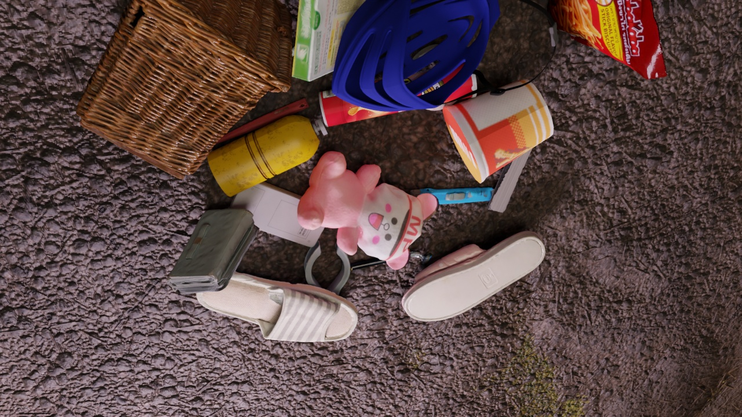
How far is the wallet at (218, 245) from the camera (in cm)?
76.3
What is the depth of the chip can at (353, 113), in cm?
74.8
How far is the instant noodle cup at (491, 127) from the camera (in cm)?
78.0
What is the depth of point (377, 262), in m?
0.914
